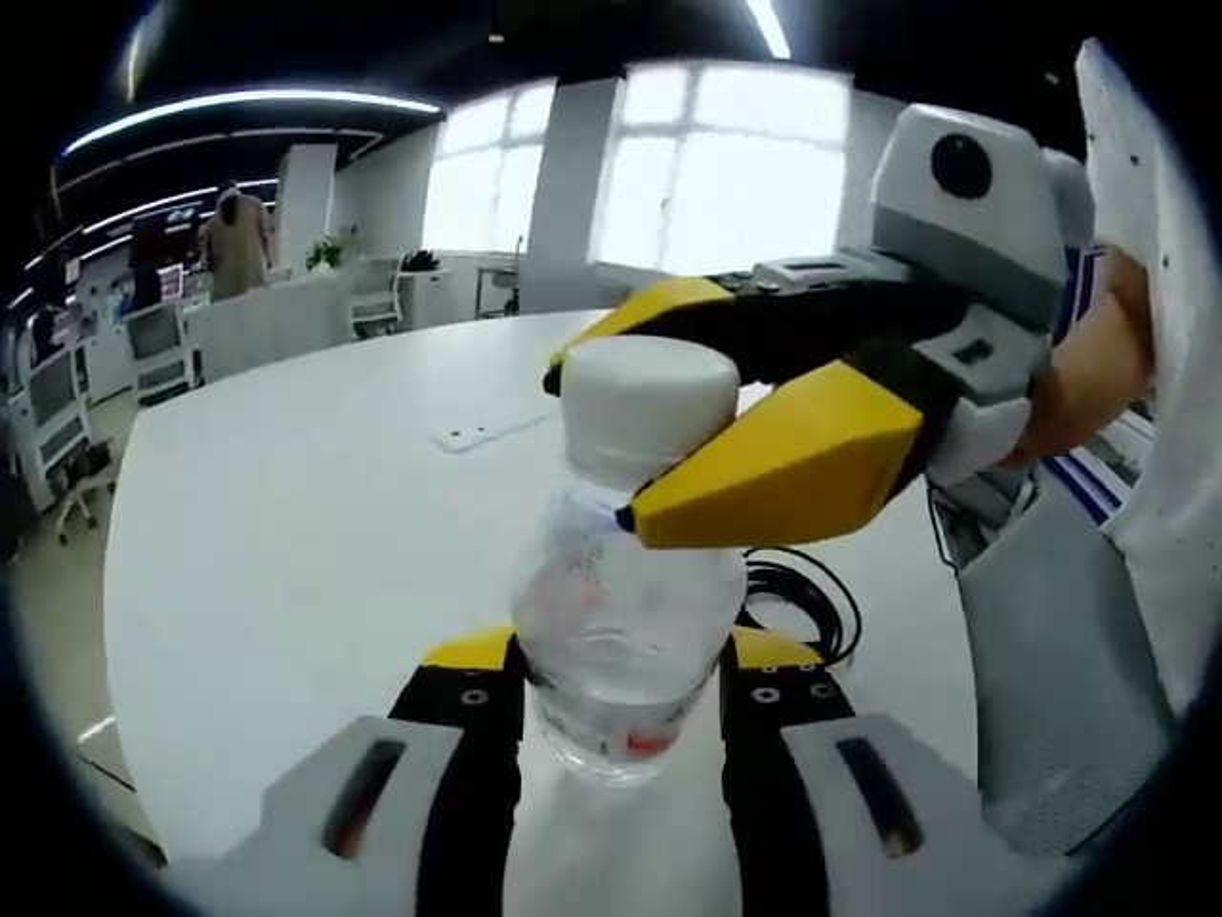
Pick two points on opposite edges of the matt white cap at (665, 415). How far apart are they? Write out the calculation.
Actual size ≈ 2.9 cm
Opposite edges: (562, 415), (732, 415)
Size in the image = 732 - 562 = 170 px
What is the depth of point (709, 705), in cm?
20.6
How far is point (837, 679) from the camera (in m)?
0.224
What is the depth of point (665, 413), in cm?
6.1
